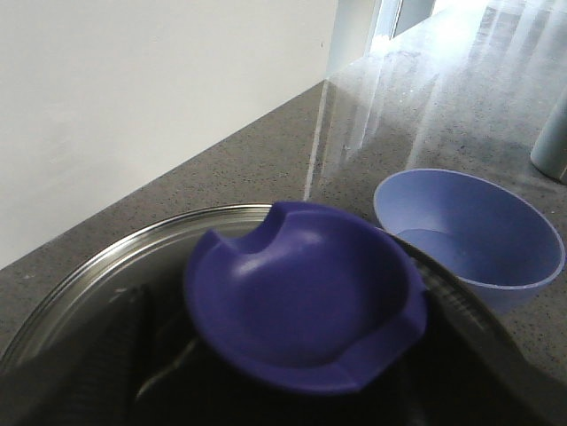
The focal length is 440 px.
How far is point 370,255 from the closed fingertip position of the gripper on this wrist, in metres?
0.030

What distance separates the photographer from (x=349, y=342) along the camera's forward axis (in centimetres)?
10.3

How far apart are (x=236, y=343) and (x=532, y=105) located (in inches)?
32.22

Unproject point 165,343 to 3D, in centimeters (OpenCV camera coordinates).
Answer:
(-2.9, 3.6, 10.9)

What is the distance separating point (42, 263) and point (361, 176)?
334 millimetres

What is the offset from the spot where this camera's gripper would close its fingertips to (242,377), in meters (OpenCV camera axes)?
(-0.011, 0.016, 0.003)

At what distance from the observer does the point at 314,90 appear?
27.15 inches

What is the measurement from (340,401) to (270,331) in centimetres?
2.7

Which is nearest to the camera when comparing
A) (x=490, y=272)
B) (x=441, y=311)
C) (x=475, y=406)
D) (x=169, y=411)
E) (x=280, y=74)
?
(x=475, y=406)

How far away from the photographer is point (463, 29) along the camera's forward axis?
3.710ft

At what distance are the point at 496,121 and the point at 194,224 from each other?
63.9 cm

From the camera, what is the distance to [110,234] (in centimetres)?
37.8

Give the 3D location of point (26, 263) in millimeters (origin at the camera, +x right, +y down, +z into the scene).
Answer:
(-202, 53, 345)

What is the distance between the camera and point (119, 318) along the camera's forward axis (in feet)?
0.296

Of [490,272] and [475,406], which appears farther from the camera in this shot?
[490,272]

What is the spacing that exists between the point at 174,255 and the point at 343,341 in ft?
0.296

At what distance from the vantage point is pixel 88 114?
1.165ft

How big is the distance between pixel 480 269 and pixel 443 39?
791mm

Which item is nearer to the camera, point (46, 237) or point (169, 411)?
point (169, 411)

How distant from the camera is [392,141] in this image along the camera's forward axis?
59.1 centimetres

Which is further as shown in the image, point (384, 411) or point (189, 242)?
point (189, 242)

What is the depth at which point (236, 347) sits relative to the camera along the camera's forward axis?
0.314 feet

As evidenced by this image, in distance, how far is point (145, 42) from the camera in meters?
0.377

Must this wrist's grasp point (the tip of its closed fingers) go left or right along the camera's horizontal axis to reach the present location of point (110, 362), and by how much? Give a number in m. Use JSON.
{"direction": "left", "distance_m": 0.030}

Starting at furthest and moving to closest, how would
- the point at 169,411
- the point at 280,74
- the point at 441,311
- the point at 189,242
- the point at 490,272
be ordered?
the point at 280,74 > the point at 490,272 > the point at 189,242 > the point at 169,411 > the point at 441,311

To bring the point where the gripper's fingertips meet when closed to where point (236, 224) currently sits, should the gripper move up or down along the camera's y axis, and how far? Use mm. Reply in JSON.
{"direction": "up", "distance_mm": 21}

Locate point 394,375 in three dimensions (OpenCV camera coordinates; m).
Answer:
(0.027, 0.044, 0.108)
